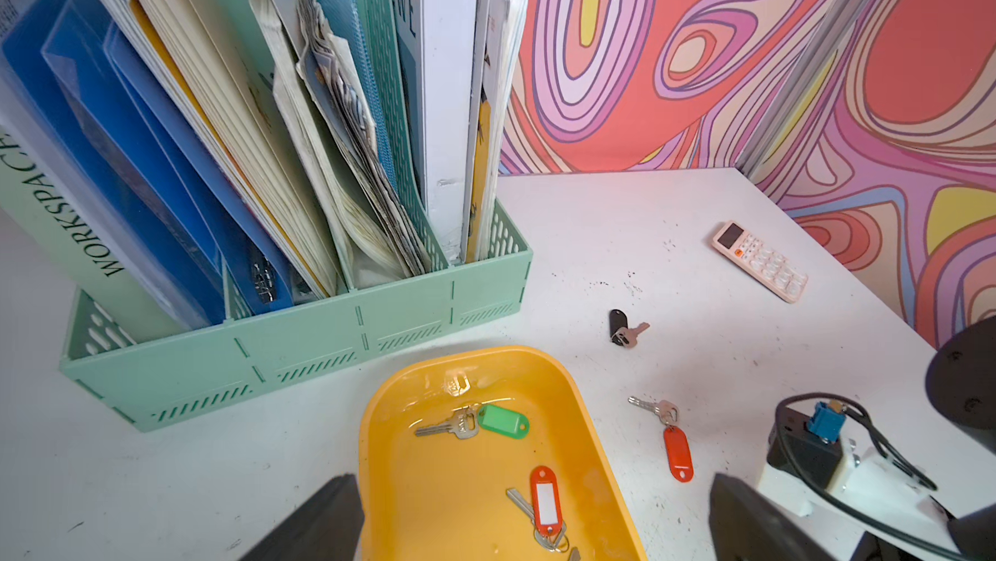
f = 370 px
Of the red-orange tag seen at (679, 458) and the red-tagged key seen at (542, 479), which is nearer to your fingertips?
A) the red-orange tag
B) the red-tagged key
B
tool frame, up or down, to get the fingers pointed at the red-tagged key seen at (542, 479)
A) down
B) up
A
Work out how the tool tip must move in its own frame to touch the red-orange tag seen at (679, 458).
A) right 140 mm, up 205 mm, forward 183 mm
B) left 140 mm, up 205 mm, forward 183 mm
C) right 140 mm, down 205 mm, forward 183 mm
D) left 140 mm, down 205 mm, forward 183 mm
C
